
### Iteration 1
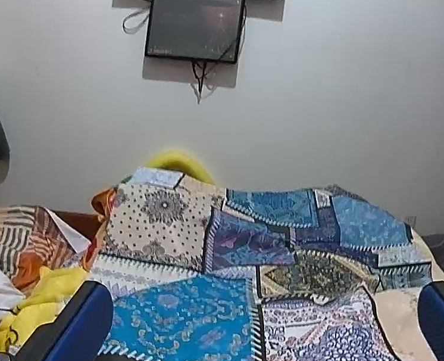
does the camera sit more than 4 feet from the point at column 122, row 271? No.
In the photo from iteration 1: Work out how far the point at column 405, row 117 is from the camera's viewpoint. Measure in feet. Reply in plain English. The camera is 5.4 feet from the point at column 405, row 117.
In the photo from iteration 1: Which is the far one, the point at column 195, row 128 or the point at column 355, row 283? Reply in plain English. The point at column 195, row 128 is the more distant one.

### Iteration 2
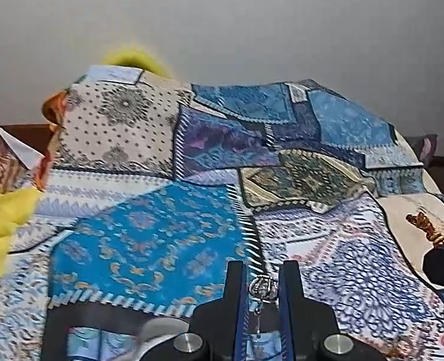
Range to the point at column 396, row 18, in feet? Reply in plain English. That's 5.0 feet.
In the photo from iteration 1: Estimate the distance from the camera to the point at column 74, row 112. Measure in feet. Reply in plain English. Approximately 5.3 feet.
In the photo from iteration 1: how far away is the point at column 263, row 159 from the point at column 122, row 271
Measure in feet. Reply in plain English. I get 3.6 feet.
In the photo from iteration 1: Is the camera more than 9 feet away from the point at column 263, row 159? No.
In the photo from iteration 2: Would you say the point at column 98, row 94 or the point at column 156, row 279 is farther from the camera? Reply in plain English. The point at column 98, row 94 sits farther back.
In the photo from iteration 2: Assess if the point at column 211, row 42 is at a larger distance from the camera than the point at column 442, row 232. Yes.
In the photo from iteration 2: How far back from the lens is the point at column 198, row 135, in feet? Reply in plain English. Roughly 2.4 feet from the viewpoint.
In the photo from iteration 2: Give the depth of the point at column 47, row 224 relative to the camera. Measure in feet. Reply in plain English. About 1.6 feet from the camera.
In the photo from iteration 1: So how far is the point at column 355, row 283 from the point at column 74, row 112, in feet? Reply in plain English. 4.7 feet
